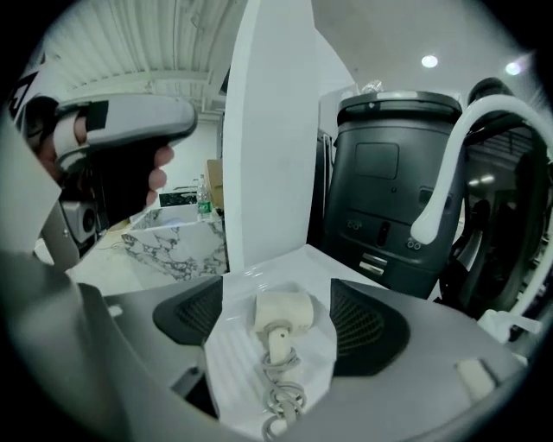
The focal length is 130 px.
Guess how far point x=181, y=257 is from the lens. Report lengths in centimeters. 49.9
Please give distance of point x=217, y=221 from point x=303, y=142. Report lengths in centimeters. 46.4
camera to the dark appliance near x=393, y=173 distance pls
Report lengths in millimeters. 336
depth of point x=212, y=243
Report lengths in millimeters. 568
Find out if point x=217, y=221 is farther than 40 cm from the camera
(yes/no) yes
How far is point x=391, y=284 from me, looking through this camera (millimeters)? 364
